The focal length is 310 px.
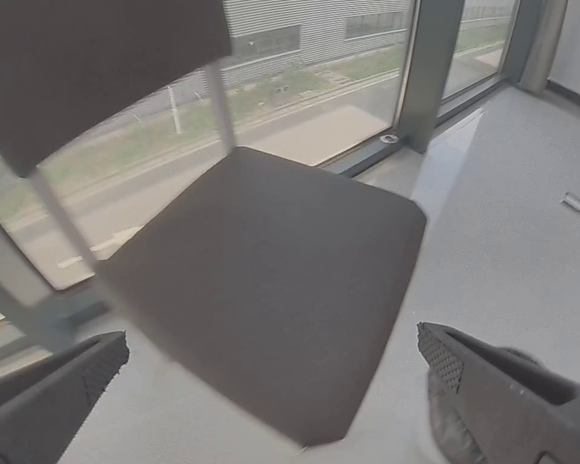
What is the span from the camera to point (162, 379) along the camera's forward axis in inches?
27.03

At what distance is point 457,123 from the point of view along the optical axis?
148.0 cm

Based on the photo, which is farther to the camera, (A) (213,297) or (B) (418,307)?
(B) (418,307)

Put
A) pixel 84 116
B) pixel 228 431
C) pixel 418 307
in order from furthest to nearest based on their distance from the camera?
pixel 418 307, pixel 228 431, pixel 84 116

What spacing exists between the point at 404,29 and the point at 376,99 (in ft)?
0.951

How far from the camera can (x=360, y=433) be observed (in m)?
0.635

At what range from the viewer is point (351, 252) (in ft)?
1.351

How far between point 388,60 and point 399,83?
0.152 m

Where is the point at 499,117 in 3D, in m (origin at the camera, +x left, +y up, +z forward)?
(-1.246, 0.619, 1.556)

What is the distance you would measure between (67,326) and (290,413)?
71.1 cm

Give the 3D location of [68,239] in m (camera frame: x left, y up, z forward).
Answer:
(0.290, -0.019, 0.353)

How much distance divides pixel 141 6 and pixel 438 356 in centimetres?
42.1

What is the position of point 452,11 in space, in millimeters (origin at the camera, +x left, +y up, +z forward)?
(-582, 726, 834)

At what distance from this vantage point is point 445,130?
1424 mm

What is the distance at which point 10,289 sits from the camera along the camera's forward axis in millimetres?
473

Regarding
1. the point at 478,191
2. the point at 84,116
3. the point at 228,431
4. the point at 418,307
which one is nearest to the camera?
the point at 84,116

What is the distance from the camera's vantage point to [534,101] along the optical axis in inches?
69.27

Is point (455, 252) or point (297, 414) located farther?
point (455, 252)

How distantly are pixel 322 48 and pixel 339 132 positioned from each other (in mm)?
353

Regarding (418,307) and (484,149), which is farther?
(484,149)

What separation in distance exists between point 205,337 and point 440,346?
0.957ft

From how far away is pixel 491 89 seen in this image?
175.2 centimetres

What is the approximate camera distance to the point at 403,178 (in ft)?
3.865
